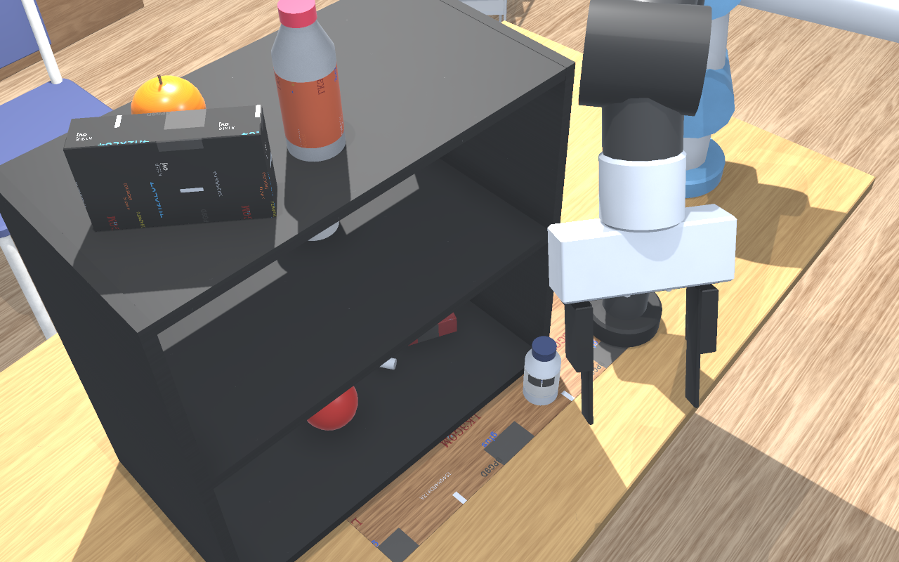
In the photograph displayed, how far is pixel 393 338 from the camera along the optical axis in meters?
0.992

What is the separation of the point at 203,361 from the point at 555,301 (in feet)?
1.778

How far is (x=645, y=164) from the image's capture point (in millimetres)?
692

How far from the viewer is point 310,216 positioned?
2.611 ft

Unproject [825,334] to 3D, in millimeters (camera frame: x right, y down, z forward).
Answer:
(958, 137, 2445)

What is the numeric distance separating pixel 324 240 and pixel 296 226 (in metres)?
0.306

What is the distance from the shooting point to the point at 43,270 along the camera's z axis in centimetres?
86.3

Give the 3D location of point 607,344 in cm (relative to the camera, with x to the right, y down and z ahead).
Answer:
(21.2, 8.5, 128.5)

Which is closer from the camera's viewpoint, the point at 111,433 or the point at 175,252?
the point at 175,252

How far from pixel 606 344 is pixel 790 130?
201.5cm

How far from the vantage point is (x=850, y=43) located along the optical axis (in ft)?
10.983

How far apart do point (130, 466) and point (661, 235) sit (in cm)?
70.9

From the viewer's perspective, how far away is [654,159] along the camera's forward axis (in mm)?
693

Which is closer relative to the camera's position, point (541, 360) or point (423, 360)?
point (541, 360)

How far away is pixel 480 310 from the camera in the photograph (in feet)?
4.303

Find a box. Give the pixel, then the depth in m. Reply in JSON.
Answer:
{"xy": [173, 167], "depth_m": 0.747}

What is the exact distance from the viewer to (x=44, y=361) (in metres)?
1.280

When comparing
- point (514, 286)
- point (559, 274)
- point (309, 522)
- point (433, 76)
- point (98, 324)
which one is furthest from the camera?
point (514, 286)
